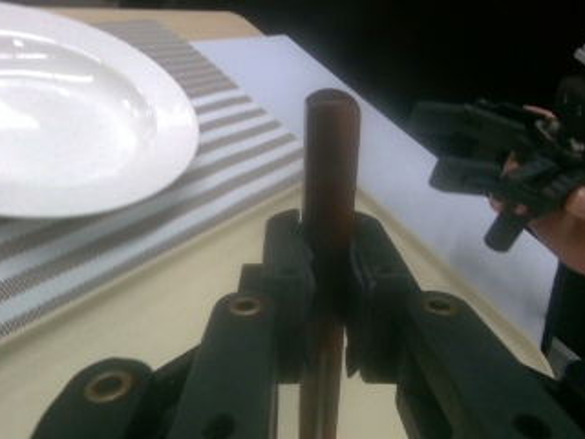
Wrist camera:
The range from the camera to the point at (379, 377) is 8 cm.
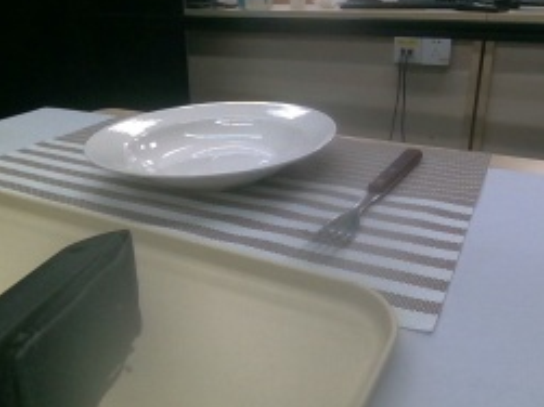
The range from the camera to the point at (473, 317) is 22 cm.
